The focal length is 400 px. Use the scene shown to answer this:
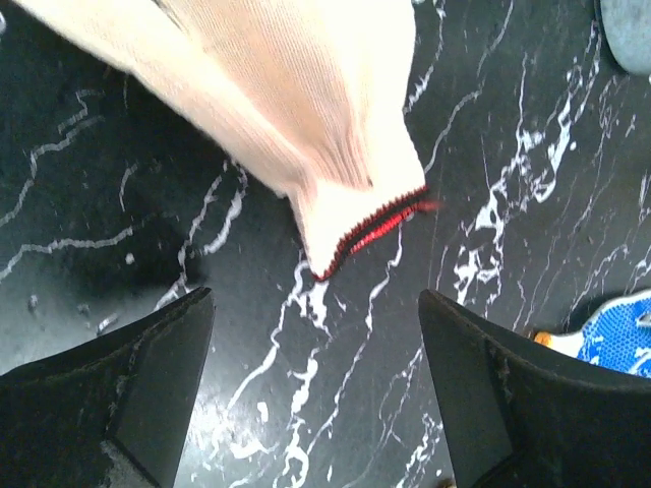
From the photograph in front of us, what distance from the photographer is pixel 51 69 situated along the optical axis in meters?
0.12

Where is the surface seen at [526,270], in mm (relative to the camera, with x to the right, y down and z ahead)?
(140, 16, 266)

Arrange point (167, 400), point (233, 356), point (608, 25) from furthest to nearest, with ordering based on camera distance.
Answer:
1. point (608, 25)
2. point (233, 356)
3. point (167, 400)

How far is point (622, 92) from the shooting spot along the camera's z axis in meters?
0.26

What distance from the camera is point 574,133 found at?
250 millimetres

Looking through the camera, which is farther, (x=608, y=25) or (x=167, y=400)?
(x=608, y=25)

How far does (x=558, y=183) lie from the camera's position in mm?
257

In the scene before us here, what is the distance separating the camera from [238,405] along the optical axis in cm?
18.2

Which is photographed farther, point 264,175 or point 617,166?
point 617,166

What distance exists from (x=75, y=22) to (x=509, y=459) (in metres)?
0.15

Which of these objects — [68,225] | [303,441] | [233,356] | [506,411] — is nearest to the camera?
[506,411]

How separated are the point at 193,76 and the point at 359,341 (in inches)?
5.73

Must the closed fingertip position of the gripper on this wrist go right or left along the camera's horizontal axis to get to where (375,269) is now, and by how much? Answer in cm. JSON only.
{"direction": "right", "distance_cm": 3.0}

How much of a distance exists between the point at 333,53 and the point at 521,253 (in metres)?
0.19

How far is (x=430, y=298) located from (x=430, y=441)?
177mm

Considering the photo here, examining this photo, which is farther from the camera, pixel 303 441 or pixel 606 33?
pixel 606 33

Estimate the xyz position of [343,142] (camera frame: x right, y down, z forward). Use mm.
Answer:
(10, -41, 155)

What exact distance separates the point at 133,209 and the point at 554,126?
0.783 feet

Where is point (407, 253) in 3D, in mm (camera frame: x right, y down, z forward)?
(47, 3, 208)

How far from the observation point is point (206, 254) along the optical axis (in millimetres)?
155

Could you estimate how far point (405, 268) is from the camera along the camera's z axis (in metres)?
0.21

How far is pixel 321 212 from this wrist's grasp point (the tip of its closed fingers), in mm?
36

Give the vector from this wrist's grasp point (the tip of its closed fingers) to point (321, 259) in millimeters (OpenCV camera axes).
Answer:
(3, -13, 25)

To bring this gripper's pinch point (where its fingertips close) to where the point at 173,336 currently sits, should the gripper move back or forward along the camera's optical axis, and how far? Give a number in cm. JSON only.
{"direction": "back", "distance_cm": 4.1}

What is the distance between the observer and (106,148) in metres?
0.13

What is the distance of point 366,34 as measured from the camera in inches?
5.75

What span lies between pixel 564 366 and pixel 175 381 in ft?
0.31
